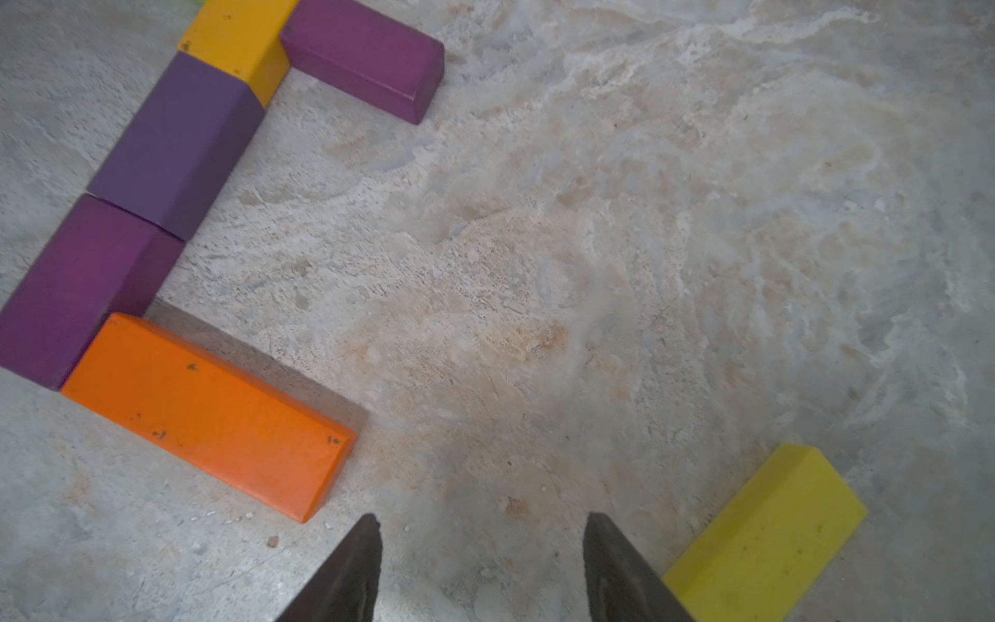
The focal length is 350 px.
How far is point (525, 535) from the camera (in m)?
0.133
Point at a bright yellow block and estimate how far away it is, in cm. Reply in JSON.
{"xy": [751, 564], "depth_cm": 12.4}
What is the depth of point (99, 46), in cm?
15.4
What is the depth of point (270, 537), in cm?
12.7
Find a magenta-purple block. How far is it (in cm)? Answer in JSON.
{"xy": [347, 44], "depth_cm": 14.6}
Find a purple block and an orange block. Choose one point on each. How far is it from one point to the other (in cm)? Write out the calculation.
Purple block: pixel (171, 160), depth ≈ 13.2 cm
Orange block: pixel (143, 379), depth ≈ 12.0 cm
Difference in the image plane ≈ 7.5 cm
Depth difference = 13.2 - 12.0 = 1.2 cm
Total distance = sqrt(difference in the image plane^2 + depth difference^2) = sqrt(7.5^2 + 1.2^2) = 7.6 cm
